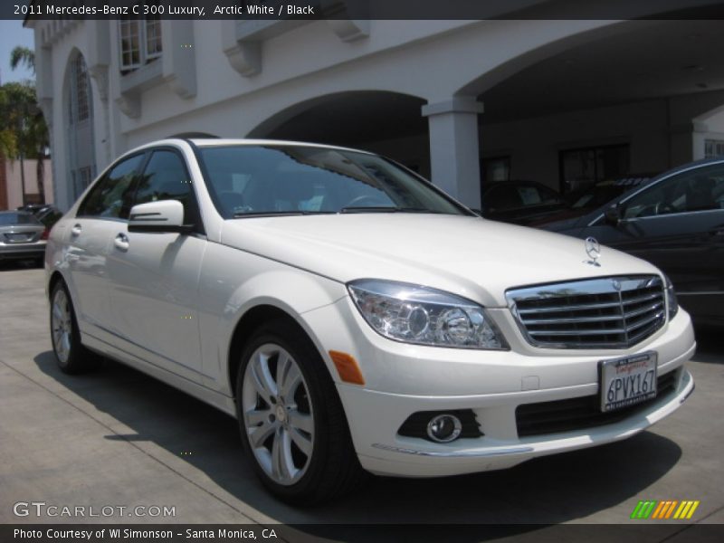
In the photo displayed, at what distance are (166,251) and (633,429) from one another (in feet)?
8.00

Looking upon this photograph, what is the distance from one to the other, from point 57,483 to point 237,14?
12.8 m

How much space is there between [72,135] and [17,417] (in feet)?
78.9

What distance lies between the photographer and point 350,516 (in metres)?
3.15

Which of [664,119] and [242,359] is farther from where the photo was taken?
[664,119]

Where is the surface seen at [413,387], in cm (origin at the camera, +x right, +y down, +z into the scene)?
(18, 42, 275)

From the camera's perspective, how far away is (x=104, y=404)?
4.91 metres

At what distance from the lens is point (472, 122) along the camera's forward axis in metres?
11.1

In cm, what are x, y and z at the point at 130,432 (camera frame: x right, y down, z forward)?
(-132, 92, 437)

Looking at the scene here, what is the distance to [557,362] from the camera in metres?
2.90

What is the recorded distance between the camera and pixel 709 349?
20.0ft

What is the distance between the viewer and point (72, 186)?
2742 cm

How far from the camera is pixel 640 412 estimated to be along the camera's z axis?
3.23 m

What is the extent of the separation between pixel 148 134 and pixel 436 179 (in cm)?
1150

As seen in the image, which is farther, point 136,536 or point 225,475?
point 225,475

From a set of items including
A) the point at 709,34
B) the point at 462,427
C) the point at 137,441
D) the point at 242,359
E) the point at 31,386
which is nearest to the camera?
the point at 462,427

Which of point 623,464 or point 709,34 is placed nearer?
point 623,464

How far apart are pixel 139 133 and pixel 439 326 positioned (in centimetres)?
1946

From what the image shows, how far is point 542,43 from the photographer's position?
971 cm

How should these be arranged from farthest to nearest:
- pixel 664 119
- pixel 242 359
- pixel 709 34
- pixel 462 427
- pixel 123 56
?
pixel 123 56 → pixel 664 119 → pixel 709 34 → pixel 242 359 → pixel 462 427

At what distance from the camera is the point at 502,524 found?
307cm

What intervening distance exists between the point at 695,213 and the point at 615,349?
334cm

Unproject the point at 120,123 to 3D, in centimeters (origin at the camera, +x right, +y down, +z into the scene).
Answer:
(-678, -416, 2148)
